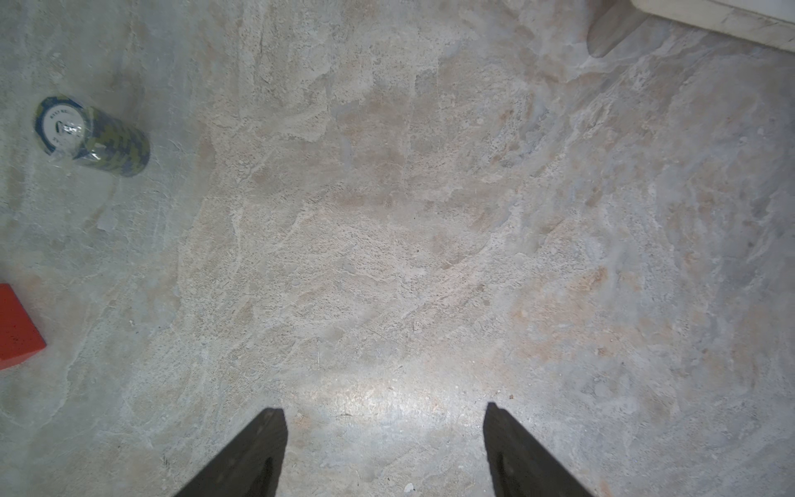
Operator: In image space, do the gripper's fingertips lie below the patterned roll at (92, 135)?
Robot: yes
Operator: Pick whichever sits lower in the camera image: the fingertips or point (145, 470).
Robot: point (145, 470)
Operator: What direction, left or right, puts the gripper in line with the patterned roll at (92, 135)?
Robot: left
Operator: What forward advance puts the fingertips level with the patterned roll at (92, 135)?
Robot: ~13.0 cm
